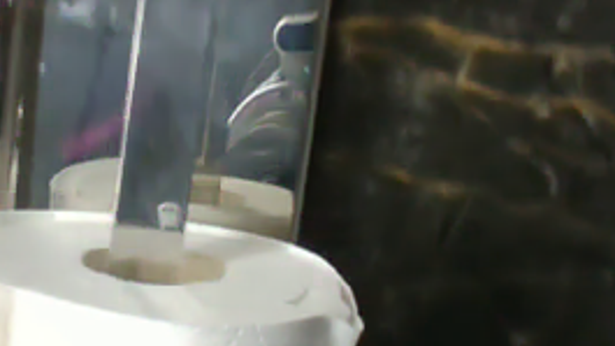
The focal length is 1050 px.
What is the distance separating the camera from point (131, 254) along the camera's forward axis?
0.235 m

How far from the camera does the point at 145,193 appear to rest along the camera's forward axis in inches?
9.69

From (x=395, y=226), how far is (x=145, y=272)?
12.5cm

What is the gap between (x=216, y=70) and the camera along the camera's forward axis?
0.322 m

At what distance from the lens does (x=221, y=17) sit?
1.051 ft

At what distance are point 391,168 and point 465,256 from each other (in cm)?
3.6

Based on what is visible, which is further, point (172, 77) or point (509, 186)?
point (509, 186)

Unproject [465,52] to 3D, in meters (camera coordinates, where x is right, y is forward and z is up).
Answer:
(0.048, 0.335, 0.038)

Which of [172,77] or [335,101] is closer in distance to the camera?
[172,77]

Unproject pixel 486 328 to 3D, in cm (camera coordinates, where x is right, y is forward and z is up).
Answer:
(5.5, 34.5, -4.9)

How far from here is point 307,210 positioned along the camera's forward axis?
336 millimetres

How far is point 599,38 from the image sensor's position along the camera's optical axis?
338 mm

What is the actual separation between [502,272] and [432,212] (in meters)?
0.029

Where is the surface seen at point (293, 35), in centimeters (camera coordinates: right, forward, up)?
(-0.4, 32.3, 4.2)

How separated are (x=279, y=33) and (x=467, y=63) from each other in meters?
0.059

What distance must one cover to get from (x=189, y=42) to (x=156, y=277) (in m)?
0.057

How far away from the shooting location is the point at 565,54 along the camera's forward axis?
33.7 centimetres

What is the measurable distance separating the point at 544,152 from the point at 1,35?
0.569ft

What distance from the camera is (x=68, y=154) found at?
1.058 feet

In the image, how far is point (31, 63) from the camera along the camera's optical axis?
0.319 meters
